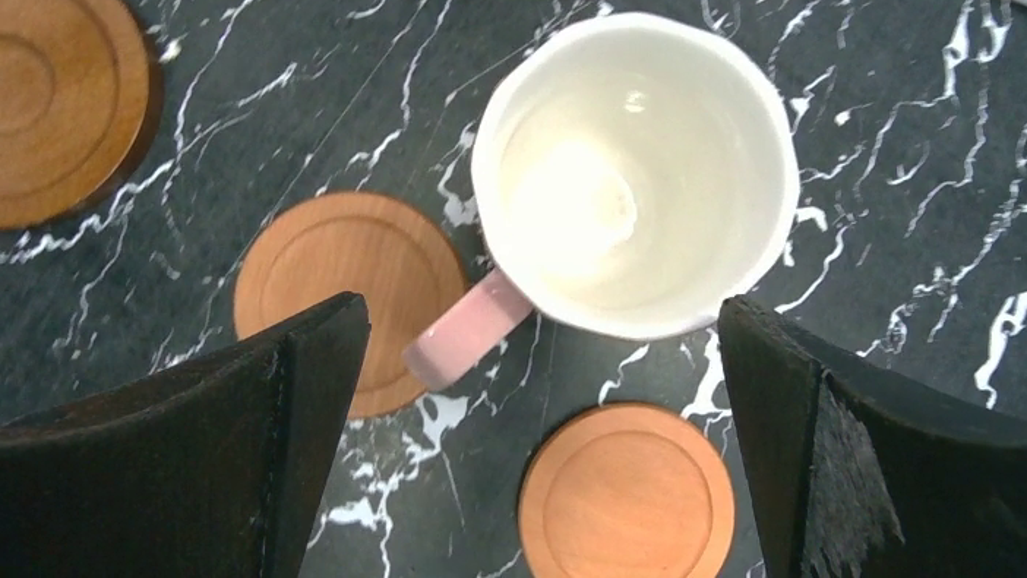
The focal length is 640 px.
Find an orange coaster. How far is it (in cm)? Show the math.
Location: (628, 493)
Opposite edges: (523, 490), (732, 490)
Apparent size = 732 − 523 = 209 px
Physical size ≈ 8.7 cm
Depth = focal length × physical size ÷ apparent size = 640 × 8.7 ÷ 209 = 26.6 cm
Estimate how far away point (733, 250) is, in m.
0.168
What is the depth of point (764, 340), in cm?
11.7
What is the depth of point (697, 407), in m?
0.271
